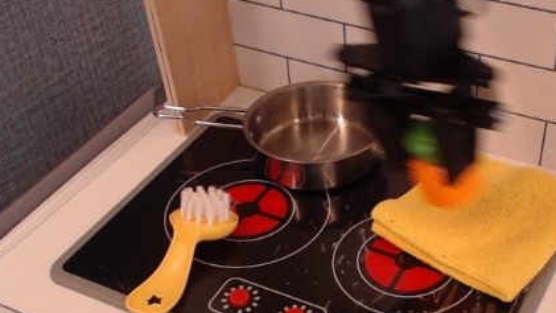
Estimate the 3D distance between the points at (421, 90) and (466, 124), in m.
0.037
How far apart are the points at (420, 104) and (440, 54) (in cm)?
2.8
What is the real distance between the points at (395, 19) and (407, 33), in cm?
0.9
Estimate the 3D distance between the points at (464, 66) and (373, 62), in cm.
5.3
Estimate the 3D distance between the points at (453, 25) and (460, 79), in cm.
3.9
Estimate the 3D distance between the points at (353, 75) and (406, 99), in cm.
4.0
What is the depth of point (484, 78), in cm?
38.4
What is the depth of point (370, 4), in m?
0.394
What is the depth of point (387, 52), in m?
0.406
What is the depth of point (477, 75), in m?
0.388
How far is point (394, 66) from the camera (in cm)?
40.9
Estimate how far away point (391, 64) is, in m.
0.409
